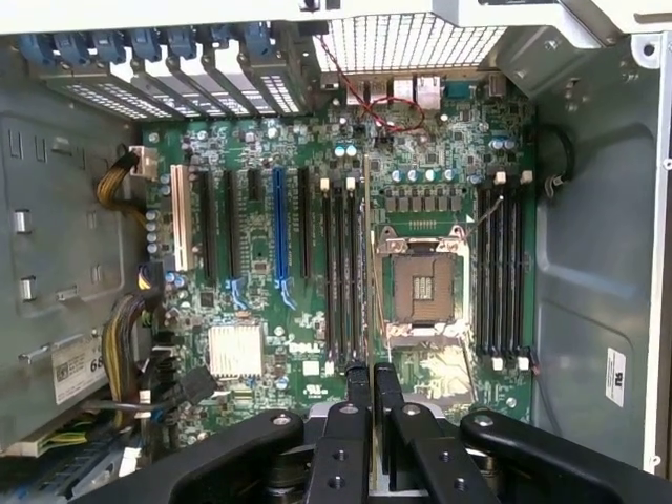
How much farther from the viewer is the open processor socket at (425, 287) than the spot at (633, 292)? Answer in a sentence. The difference in camera distance, the open processor socket at (425, 287) minus the spot at (633, 292), is 5 inches.
what is distance between the spot at (633, 292) and the open processor socket at (425, 287)
Answer in a sentence. The real-world distance between the spot at (633, 292) and the open processor socket at (425, 287) is approximately 6 inches.
Find the depth of the spot at (41, 201). Answer in a sentence. The distance between the lens and the spot at (41, 201) is 10 inches.
which is deeper the spot at (226, 186) or the spot at (91, 143)
Answer in a sentence. Of the spot at (226, 186) and the spot at (91, 143), the one farther from the camera is the spot at (226, 186).
I'd like to know the distance between the spot at (41, 201) and the spot at (356, 318). Answer in a sentence. A string stretched from the spot at (41, 201) to the spot at (356, 318) would measure 9 inches.
What's the camera depth reading for the spot at (356, 318)? Answer in a sentence. Seen from the camera, the spot at (356, 318) lies at a depth of 14 inches.
Judging from the image, how far is the spot at (226, 186) from the spot at (518, 78)? Answer in a sentence. The distance from the spot at (226, 186) to the spot at (518, 78) is 9 inches.
Guess how far the spot at (97, 139) is from the lens. Answer in a sentence. The spot at (97, 139) lies at roughly 12 inches from the camera.
